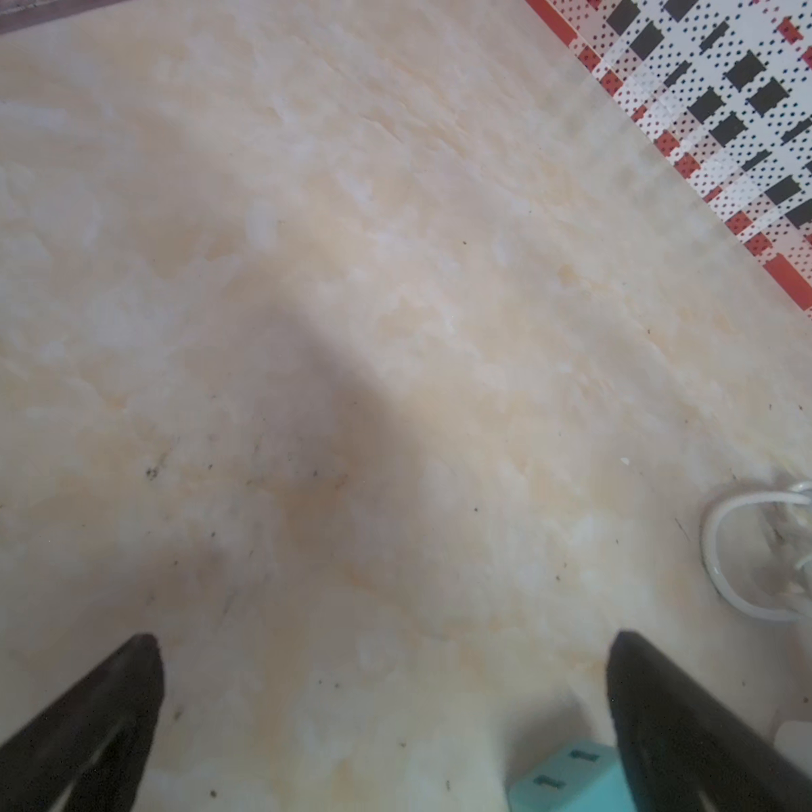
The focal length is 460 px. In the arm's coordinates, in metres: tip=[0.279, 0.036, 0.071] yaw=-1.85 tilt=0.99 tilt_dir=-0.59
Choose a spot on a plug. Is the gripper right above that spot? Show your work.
Plug: pixel (564, 777)
Where the gripper would land: (292, 657)
Offset right in the picture ≈ 0.093 m
Offset up in the picture ≈ -0.036 m
Picture right, in the arm's axes = (cos(yaw), sin(yaw)) = (cos(-1.85), sin(-1.85)) = (-0.276, -0.961)
Picture up, in the arm's axes = (-sin(yaw), cos(yaw)) = (0.961, -0.276)
Move = offset right · picture right + offset up · picture up = 0.093 · (-0.276, -0.961) + (-0.036) · (0.961, -0.276) = (-0.060, -0.079) m
Goal = tip + move = (0.279, 0.036) + (-0.060, -0.079) = (0.219, -0.043) m
Distance to move = √((-0.060)² + (-0.079)²) = 0.099 m
Lined up (within 0.02 m)? 0.099 ≥ 0.02, so no
